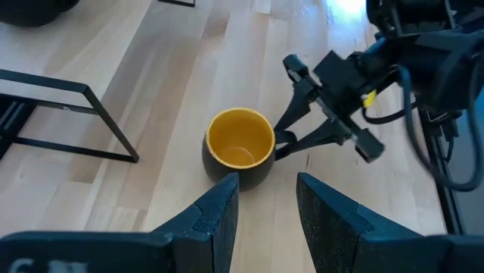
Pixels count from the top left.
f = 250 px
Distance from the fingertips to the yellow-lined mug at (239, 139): 249 millimetres.
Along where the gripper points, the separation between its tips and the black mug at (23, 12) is 212 millimetres.
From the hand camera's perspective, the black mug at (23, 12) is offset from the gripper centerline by 96 millimetres up.
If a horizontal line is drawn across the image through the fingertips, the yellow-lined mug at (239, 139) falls above it.
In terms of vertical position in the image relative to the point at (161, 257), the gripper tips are further up.
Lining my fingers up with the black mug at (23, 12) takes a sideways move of 263 millimetres to the left.
